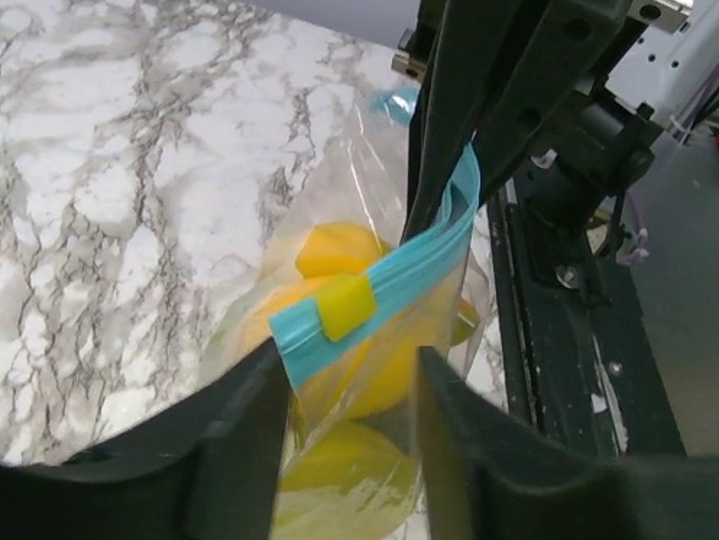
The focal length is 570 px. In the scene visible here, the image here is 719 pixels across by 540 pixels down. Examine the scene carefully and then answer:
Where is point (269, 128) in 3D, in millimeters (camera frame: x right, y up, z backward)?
(-89, 140, -567)

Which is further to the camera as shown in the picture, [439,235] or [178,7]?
[178,7]

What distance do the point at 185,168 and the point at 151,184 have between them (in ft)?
0.119

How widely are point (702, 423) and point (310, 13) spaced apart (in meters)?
0.651

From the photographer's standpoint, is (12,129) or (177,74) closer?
(12,129)

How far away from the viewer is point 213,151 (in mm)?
523

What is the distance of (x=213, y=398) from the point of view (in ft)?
0.334

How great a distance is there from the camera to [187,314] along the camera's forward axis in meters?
0.401

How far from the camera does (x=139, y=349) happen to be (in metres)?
0.375

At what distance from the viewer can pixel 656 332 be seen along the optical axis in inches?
20.52

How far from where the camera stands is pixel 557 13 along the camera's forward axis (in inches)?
6.34

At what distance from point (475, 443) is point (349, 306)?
6.0 cm

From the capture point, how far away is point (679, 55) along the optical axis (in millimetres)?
454

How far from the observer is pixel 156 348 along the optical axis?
0.378 metres

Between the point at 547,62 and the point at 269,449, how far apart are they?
0.450 feet

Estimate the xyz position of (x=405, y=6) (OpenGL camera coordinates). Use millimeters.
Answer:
(60, 340, -739)

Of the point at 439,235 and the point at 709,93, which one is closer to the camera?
the point at 439,235

